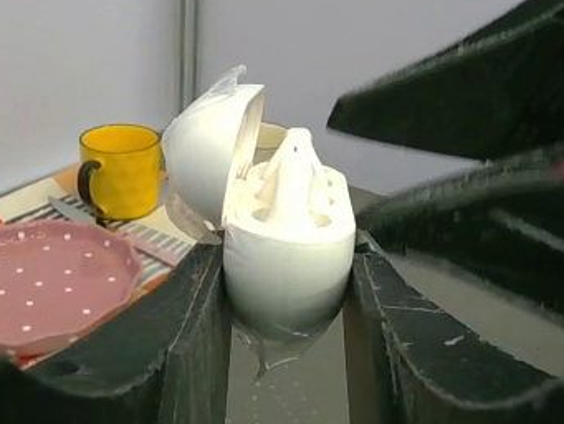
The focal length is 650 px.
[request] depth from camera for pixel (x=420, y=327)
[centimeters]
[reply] about 9.1 cm
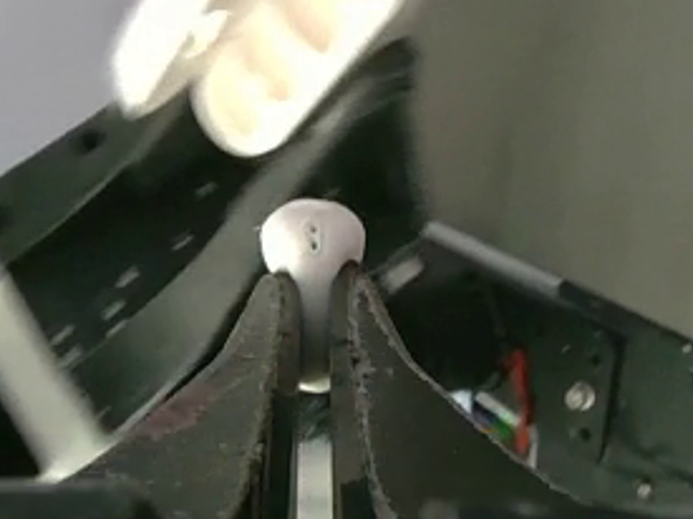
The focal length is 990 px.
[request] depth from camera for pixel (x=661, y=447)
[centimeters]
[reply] about 46.9 cm
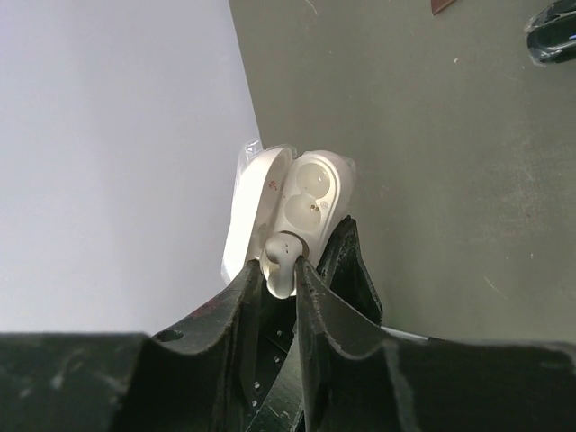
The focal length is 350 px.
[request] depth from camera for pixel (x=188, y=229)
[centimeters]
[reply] about 64.0 cm
